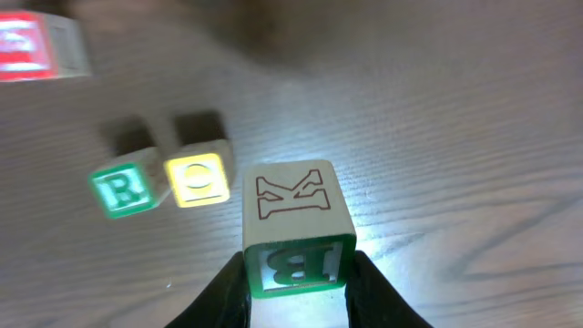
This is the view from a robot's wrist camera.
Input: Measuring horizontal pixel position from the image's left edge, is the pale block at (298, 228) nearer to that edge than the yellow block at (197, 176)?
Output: no
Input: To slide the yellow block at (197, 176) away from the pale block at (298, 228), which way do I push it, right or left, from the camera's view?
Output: left
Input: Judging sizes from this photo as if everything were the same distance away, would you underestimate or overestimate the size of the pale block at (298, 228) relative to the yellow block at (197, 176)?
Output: overestimate
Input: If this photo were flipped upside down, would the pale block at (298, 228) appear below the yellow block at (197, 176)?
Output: no
